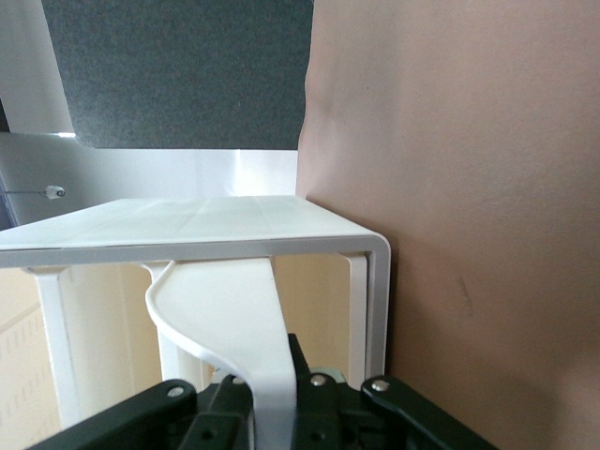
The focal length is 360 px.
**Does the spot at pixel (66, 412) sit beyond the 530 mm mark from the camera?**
No.

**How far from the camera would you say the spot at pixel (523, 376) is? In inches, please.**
5.5 in.

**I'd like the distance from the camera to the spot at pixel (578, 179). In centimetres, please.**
11.6 cm.

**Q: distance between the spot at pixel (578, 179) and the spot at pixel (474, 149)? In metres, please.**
0.057 m.

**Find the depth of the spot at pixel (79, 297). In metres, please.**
0.244 m.

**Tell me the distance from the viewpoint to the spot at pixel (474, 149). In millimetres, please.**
169 mm.

